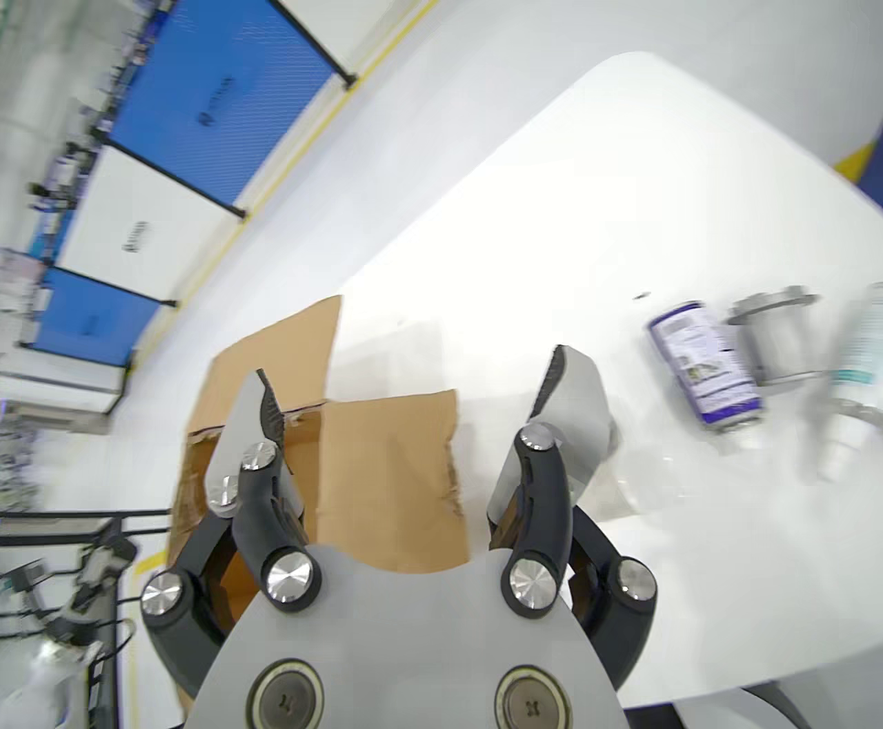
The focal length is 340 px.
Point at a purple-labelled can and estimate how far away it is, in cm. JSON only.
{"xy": [706, 366], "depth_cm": 22.8}
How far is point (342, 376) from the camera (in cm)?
54.0
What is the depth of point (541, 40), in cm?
136.3
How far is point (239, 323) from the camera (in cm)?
248.5
